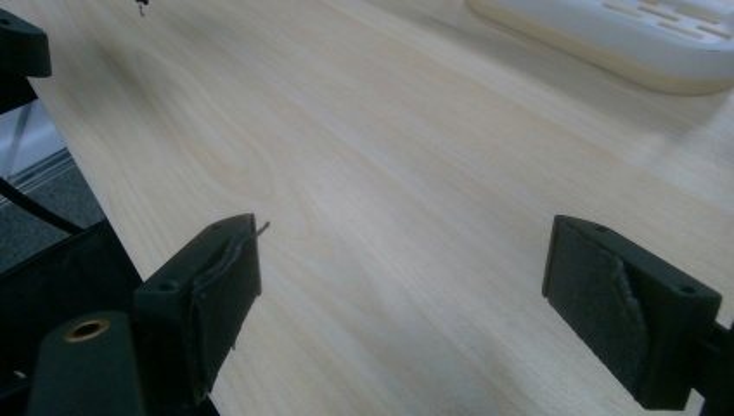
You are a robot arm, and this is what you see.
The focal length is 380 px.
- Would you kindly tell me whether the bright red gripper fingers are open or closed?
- The gripper fingers are open, but they are black rather than bright red.
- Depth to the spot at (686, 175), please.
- 16.0cm
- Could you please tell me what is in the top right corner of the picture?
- A white and cream slotted tray-like object
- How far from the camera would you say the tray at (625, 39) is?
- 18.8cm
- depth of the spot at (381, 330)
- 13.5cm
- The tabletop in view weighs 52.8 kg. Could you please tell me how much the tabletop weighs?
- 52.8 kg
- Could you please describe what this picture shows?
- Two dark gripper fingers are held over a light wood-grain tabletop, with part of a white and cream slotted tray-like object at the top right and grey flooring visible at the left.
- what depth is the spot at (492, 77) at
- 20.7cm
